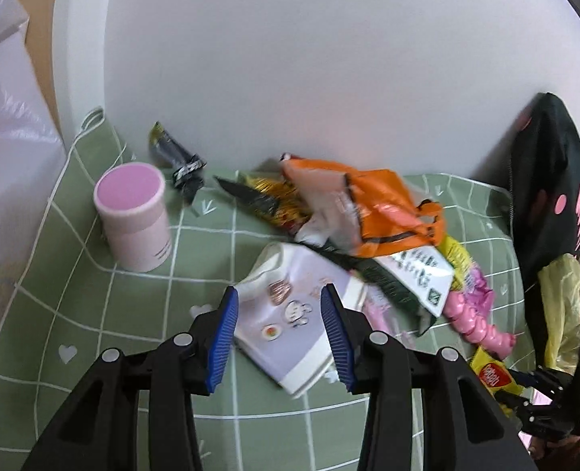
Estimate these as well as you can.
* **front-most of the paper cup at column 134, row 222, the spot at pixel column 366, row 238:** the paper cup at column 134, row 222
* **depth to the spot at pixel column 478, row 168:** 29 cm
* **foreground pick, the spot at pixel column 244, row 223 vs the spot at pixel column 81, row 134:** the spot at pixel column 81, row 134
